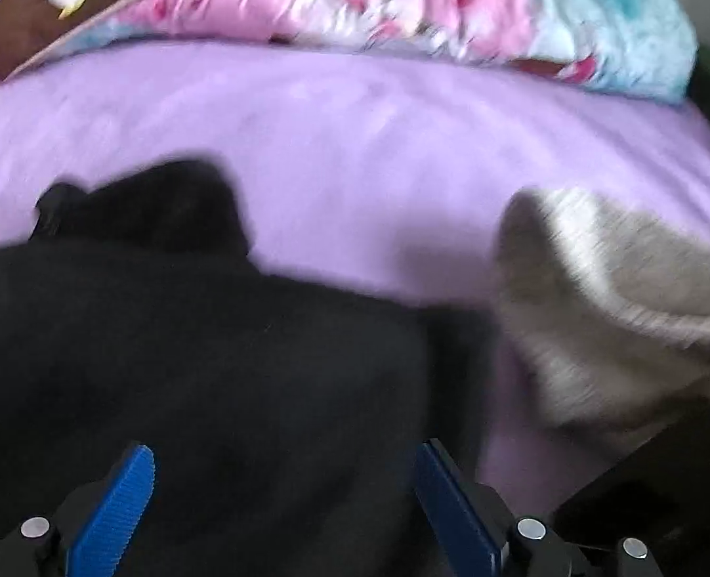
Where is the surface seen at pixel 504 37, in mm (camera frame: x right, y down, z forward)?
(256, -404, 533)

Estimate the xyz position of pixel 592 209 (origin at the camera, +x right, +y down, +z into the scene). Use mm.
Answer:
(184, -66, 270)

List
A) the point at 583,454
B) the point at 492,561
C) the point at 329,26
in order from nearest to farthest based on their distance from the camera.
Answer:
the point at 492,561, the point at 583,454, the point at 329,26

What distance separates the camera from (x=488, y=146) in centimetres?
43.9

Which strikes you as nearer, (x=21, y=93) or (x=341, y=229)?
(x=341, y=229)

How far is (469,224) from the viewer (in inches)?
14.16

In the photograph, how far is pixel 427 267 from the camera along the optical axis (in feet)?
1.06

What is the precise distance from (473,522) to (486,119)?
505 millimetres

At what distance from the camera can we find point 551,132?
48.5cm

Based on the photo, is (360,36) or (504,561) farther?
(360,36)

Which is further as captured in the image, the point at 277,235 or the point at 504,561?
the point at 277,235

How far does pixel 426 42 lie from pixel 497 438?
565mm

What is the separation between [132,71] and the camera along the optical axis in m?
0.51

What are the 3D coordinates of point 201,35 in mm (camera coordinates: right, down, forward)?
(-234, -448, 569)

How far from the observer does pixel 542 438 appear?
250 millimetres

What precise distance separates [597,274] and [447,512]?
0.22 m

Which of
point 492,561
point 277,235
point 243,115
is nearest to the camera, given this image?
point 492,561

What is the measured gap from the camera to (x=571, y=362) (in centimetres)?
24.5

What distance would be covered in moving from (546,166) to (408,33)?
29.7cm

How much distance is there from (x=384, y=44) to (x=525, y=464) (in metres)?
0.59

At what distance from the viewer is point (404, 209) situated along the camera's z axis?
36.1 centimetres

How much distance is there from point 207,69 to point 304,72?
0.14m

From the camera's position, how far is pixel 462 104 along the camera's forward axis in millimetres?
492
